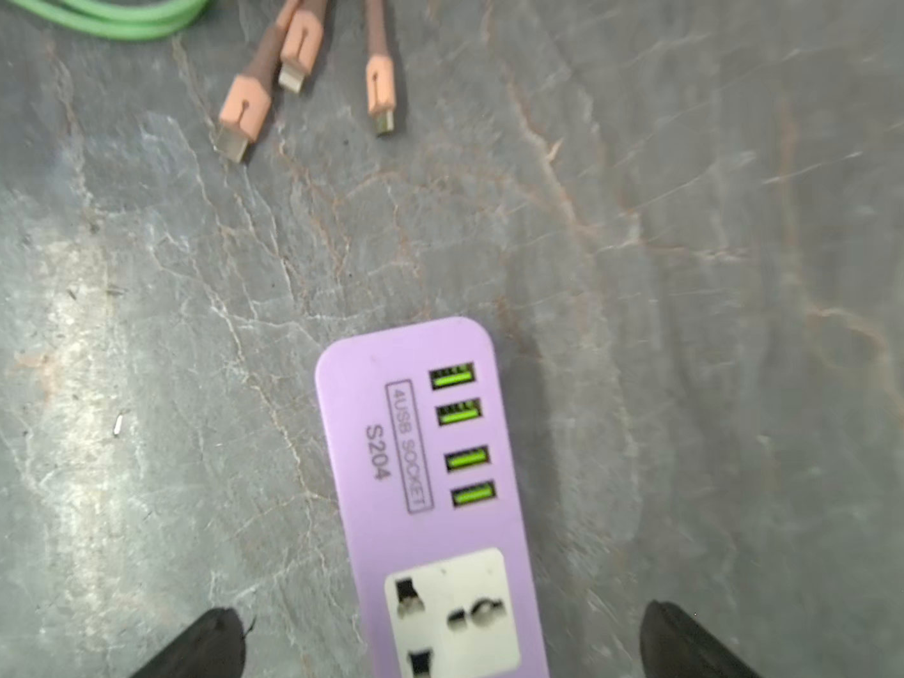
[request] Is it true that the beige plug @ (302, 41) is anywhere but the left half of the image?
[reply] no
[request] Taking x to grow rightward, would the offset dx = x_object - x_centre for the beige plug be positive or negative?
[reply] negative
